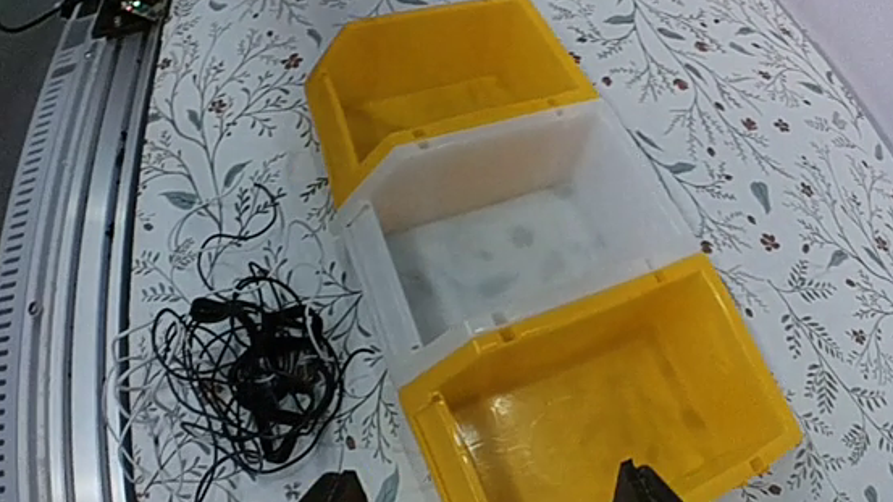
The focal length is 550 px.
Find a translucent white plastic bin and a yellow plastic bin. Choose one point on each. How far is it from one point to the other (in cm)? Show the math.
Translucent white plastic bin: at (482, 226), depth: about 37.5 cm
Yellow plastic bin: at (646, 372), depth: about 32.6 cm
Offset across the image: about 13.7 cm
Depth offset = 37.5 - 32.6 = 4.9 cm
Total distance = sqrt(offset across the image^2 + depth offset^2) = sqrt(13.7^2 + 4.9^2) = 14.5 cm
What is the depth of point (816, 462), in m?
0.299
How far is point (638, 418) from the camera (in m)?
0.310
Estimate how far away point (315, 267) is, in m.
0.350
